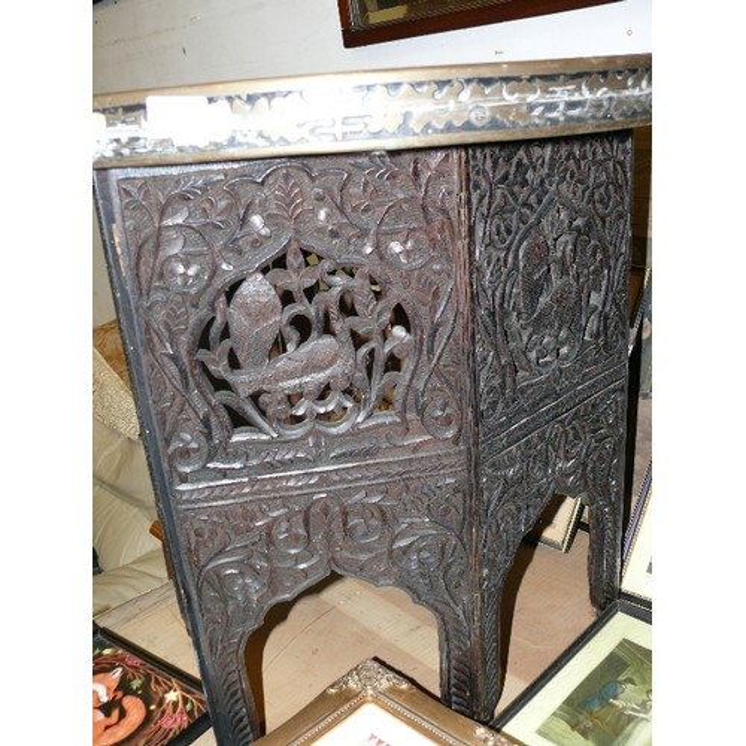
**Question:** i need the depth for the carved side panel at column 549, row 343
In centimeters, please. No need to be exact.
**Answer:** 101 centimeters.

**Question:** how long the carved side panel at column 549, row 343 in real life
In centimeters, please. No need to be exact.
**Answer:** 51 centimeters.

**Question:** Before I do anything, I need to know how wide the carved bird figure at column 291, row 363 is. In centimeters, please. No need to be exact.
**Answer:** 12 centimeters.

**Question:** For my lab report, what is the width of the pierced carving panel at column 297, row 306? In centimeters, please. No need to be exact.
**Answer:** 26 centimeters.

